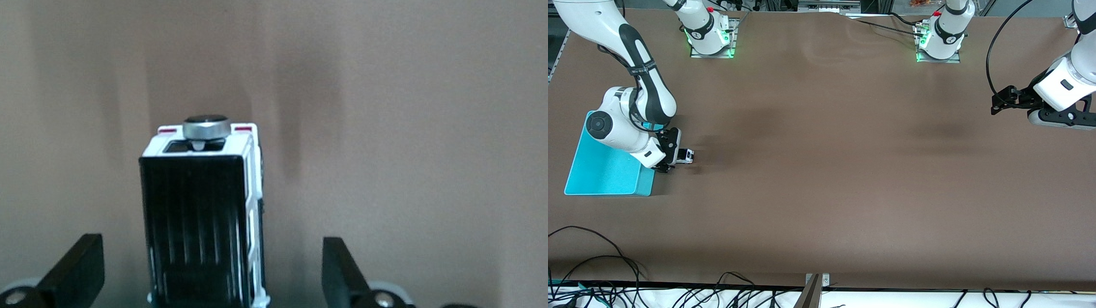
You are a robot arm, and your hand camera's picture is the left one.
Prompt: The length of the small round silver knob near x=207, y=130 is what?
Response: 1.8 cm.

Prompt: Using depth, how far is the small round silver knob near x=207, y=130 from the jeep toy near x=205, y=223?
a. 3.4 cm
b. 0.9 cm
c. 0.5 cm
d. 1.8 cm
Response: a

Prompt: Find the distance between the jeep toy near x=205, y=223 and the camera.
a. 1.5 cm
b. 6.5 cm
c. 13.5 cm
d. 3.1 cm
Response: c

